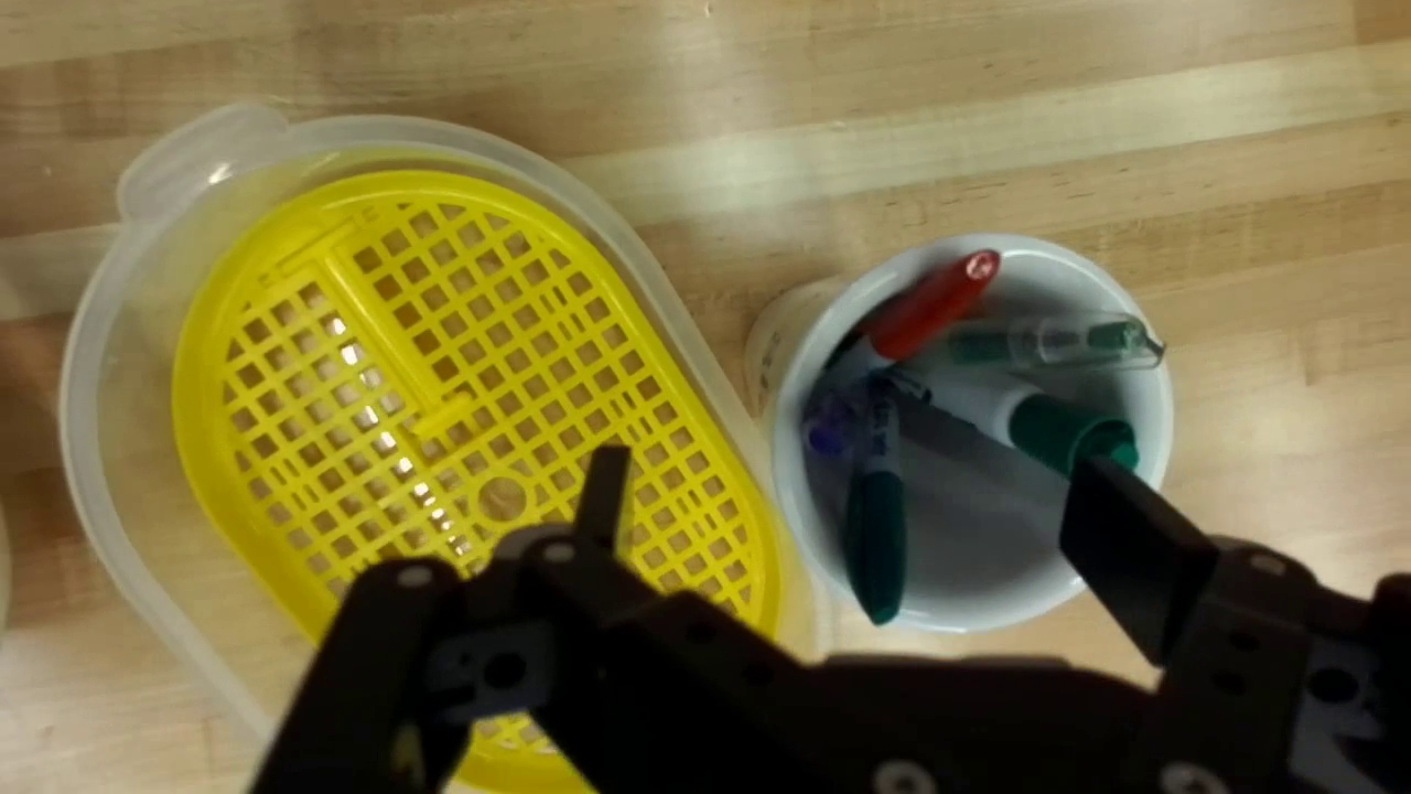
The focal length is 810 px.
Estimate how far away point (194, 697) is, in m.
0.31
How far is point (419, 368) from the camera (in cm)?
27.6
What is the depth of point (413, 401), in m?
0.28
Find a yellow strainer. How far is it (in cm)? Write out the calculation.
Pixel: (423, 351)
Edges: (174, 404), (699, 401)
Size in pixels = √((699 − 174)² + (404 − 401)²) = 525 px
Actual size ≈ 17.5 cm
Depth = focal length × actual size ÷ size in pixels = 810 × 17.5 ÷ 525 = 27.0 cm
